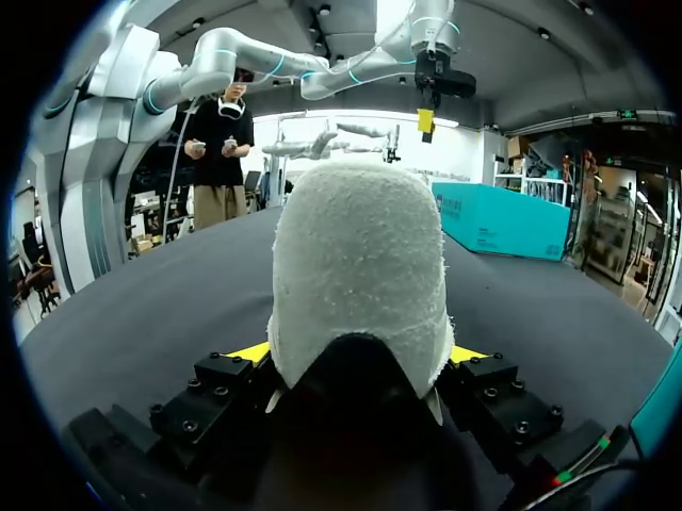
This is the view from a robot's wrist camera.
The estimated depth of point x=538, y=265 from the camera is 35.8 centimetres.
Of point x=346, y=150 and point x=196, y=342, the one nearer the lens is point x=196, y=342.
Point x=472, y=145 appears at a camera distance of 393.6 centimetres.
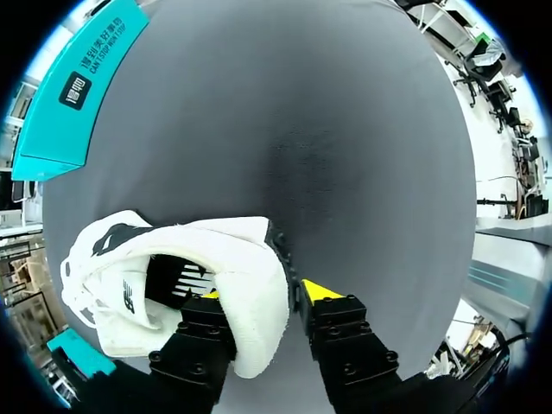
The estimated depth of point x=207, y=281 from the camera is 12.5 centimetres.
Of point x=228, y=231 and point x=313, y=90, the one nearer the lens is point x=228, y=231.
Point x=163, y=157 appears at a camera distance of 16.3 centimetres.
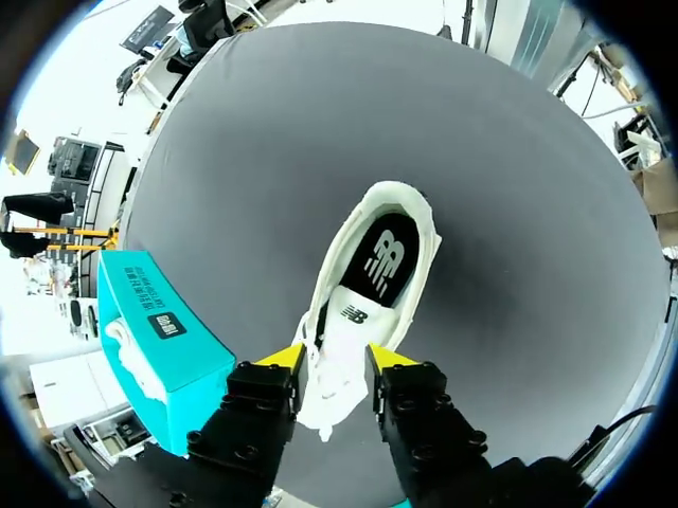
The estimated depth of point x=377, y=254 from the camera is 21.1 centimetres.
Of point x=300, y=288 and point x=152, y=191, the one nearer the lens is point x=300, y=288.
Point x=281, y=82 appears at a camera distance of 29.5 centimetres.
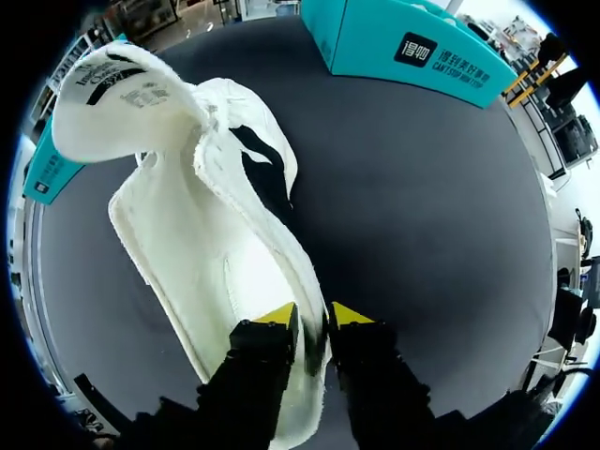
The estimated depth of point x=438, y=127 from the camera is 21.2 centimetres.
Point x=239, y=288 appears at a camera distance of 14.6 centimetres.
